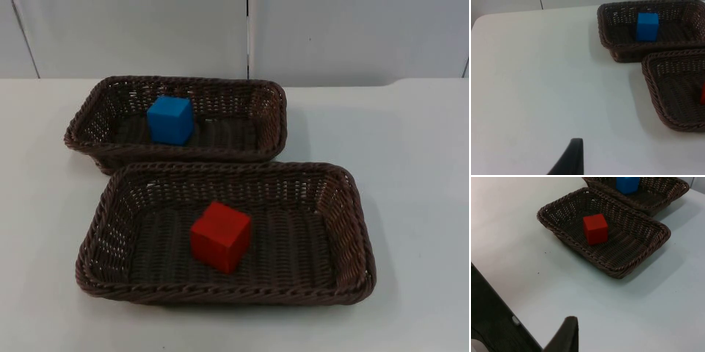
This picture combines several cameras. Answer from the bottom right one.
Quick one: depth of the red cube seen at (595, 229)? Give it in m. 0.510m
Compute the depth difference, the point at (517, 197) minus the point at (688, 185). Give it in m. 0.103m
How do the point at (516, 342) and the point at (515, 301) compare, which is closer to the camera? The point at (515, 301)
Please tell me the depth of the point at (588, 324) as seen from the camera. Give it in m. 0.421m
How far away from the viewer does the point at (494, 229) sit? Give it in m. 0.613m
What's the camera depth reading for the point at (579, 333)? Give it in m. 0.409m
Compute the norm of the vector from the red cube seen at (595, 229) to the point at (688, 185). Give it in m. 0.311m
